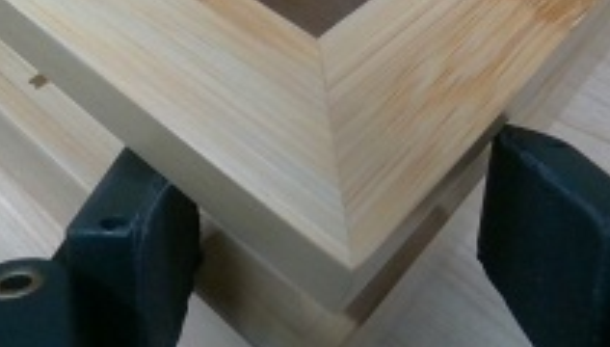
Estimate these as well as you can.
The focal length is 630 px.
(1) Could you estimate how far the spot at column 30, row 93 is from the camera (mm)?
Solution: ~109mm.
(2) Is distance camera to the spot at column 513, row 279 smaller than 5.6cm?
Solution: No.
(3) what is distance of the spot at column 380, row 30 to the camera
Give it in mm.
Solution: ~88mm.
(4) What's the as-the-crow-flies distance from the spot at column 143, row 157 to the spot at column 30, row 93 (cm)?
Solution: ~3.7cm.
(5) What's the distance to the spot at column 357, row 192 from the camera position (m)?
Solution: ~0.073m.
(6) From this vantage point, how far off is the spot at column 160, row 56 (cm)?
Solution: ~8.1cm.
